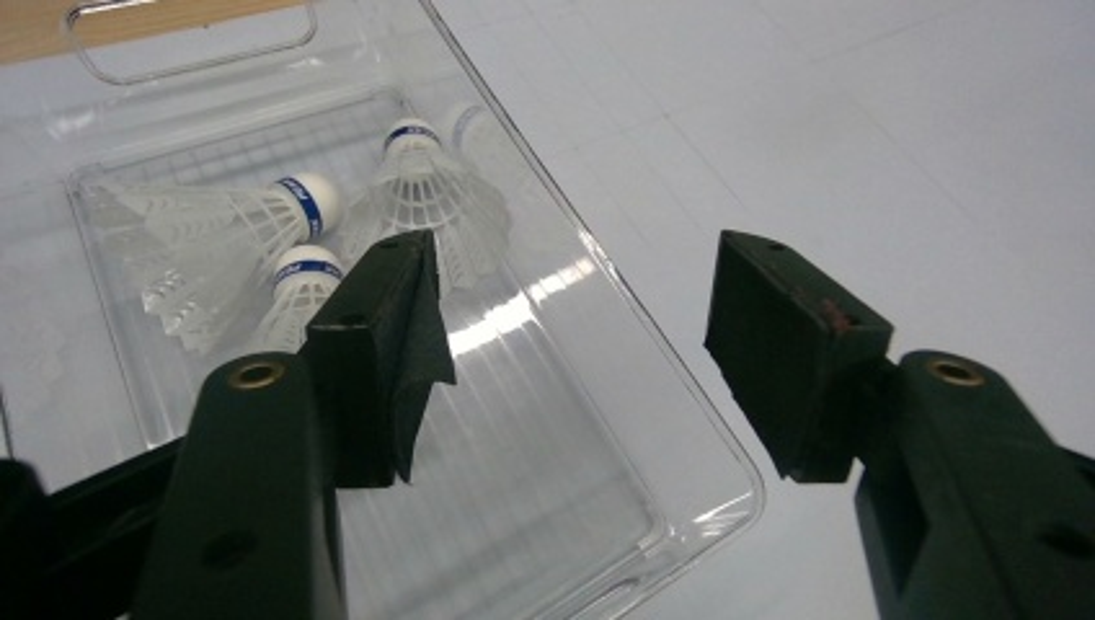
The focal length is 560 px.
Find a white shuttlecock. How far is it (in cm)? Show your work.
Pixel: (427, 192)
Edge pixels: (373, 184), (503, 247)
Span in the image = √((503 - 373)² + (247 - 184)²) = 144 px
True span ≈ 5.8 cm
Depth = focal length · true span / span in the image = 560 · 5.8 / 144 = 22.6 cm
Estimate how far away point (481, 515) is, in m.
0.199
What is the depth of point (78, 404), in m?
0.196
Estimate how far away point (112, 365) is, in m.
0.204
